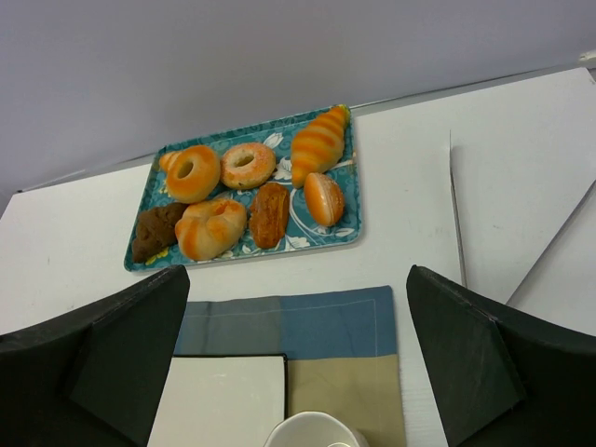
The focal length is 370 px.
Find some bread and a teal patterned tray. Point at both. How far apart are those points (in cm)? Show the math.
Bread: pixel (209, 228), depth ~ 51.3 cm
Teal patterned tray: pixel (304, 235), depth ~ 51.1 cm
Difference across the image ~ 13.3 cm
Depth difference = 51.3 - 51.1 = 0.2 cm
Distance = sqrt(difference across the image**2 + depth difference**2) = sqrt(13.3**2 + 0.2**2) = 13.3 cm
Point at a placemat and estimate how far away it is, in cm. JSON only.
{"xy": [336, 335], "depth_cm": 42.3}
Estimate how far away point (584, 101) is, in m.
0.489
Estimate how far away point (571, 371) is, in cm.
5.8
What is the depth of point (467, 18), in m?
0.508
